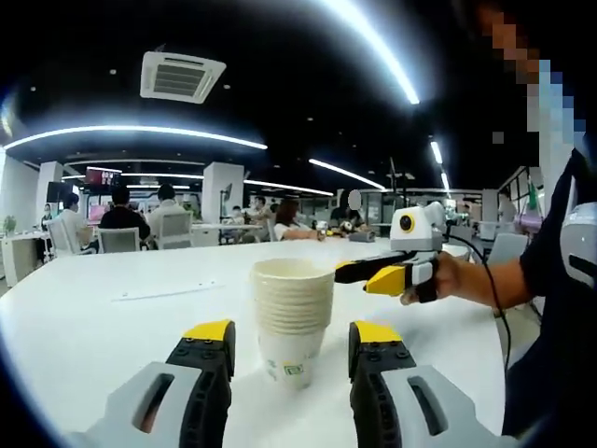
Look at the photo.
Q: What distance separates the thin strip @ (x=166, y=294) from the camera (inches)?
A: Roughly 14.0 inches from the viewpoint.
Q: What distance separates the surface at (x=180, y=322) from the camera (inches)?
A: Roughly 10.2 inches from the viewpoint.
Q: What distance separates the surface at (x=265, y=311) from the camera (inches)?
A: Roughly 5.5 inches from the viewpoint.
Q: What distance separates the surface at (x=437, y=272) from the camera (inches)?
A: Roughly 8.7 inches from the viewpoint.
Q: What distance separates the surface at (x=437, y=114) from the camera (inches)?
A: Roughly 81.8 inches from the viewpoint.
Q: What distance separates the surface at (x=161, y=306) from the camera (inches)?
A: Roughly 11.8 inches from the viewpoint.
